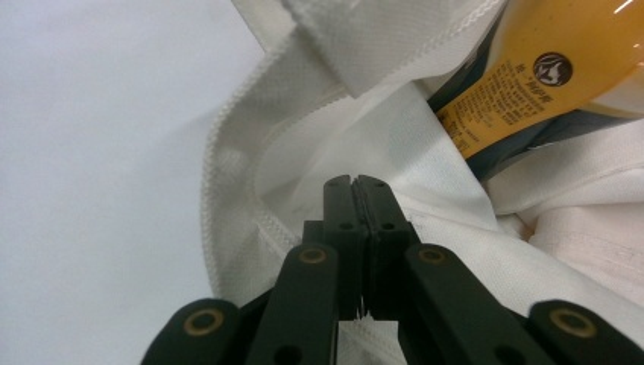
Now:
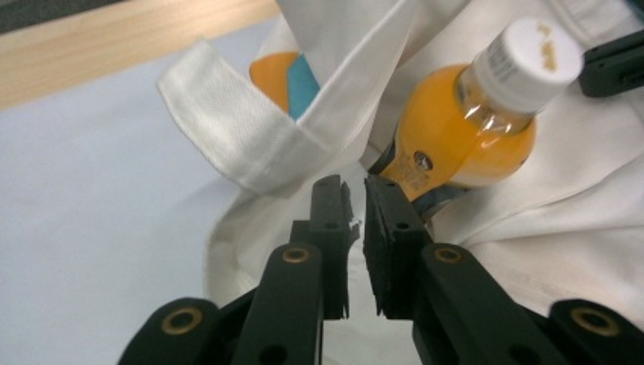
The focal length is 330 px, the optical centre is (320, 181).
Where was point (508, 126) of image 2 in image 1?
out of view
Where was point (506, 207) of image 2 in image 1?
[609, 162]
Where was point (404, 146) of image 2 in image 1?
[511, 52]
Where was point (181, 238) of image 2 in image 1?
[174, 179]
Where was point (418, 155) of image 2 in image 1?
[545, 60]
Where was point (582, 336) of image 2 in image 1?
on the gripper
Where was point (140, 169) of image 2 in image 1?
[122, 88]
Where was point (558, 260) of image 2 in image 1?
out of view
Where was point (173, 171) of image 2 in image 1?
[166, 94]
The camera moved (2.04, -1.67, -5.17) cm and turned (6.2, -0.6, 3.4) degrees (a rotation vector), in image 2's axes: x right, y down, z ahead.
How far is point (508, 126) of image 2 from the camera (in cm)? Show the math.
Match in image 1: out of view, so can't triangulate
Depth by eye ≈ 13.0 cm
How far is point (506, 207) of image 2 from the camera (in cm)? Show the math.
Match in image 1: (609, 162)
Lens distortion: small
Without the rotation = (609, 162) rotated by (-6.2, 0.6, -3.4) degrees = (614, 180)
Parallax in x = 614 − 506 = 108 px
Pixels from centre = 614 − 320 = 294 px
Depth = (focal length × move right − pixels from centre × move ahead) / parallax = (330 × 2.04 − 294 × (-5.17)) / 108 = (673.2 − (-1519.98)) / 108 = 2193.18 / 108 = 20.3 cm
